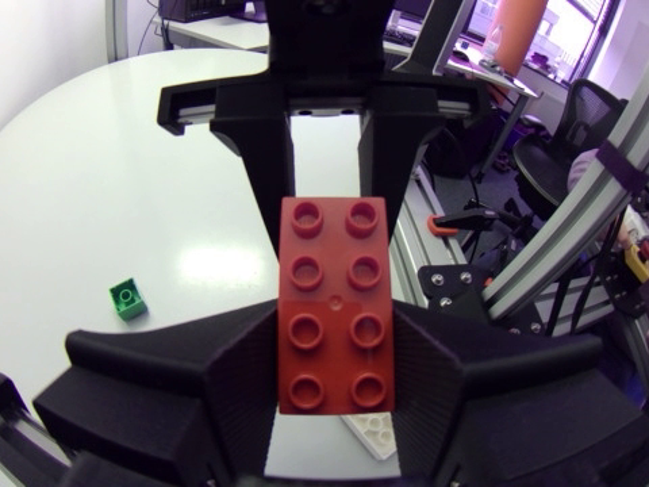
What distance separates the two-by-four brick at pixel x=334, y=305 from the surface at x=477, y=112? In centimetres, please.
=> Somewhere around 11.5 centimetres.
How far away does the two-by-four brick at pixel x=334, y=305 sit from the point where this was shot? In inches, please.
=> That's 3.3 inches.
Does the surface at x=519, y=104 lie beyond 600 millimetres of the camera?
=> Yes.
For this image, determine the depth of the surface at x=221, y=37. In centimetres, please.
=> Roughly 82.7 centimetres.
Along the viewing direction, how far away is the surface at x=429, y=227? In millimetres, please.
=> 367 millimetres, roughly.
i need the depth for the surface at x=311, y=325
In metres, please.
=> 0.081 metres or so.
